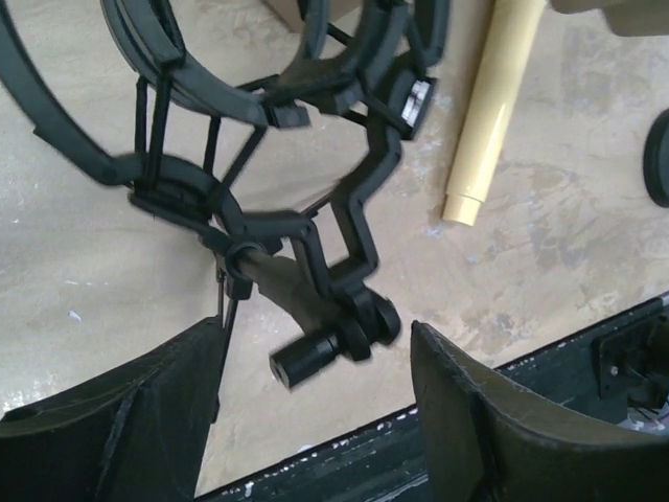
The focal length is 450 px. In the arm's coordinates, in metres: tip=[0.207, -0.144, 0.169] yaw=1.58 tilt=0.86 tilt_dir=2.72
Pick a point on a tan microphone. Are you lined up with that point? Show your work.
Tan microphone: pixel (511, 28)
Going straight down, the gripper lands at: (317, 328)
Offset right in the image ≈ 0.212 m
Offset up in the image ≈ 0.180 m
Image right, in the arm's axes = (cos(yaw), sin(yaw)) = (cos(1.58), sin(1.58)) = (-0.009, 1.000)
Image up, in the arm's axes = (-sin(yaw), cos(yaw)) = (-1.000, -0.009)
Move = offset right × image right + offset up × image up = 0.212 × (-0.009, 1.000) + 0.180 × (-1.000, -0.009) = (-0.182, 0.210) m
Target = tip + move = (0.207, -0.144) + (-0.182, 0.210) = (0.025, 0.066) m
Length of the move = √((-0.182)² + 0.210²) = 0.278 m
Lined up (within 0.02 m)? 0.278 ≥ 0.02, so no
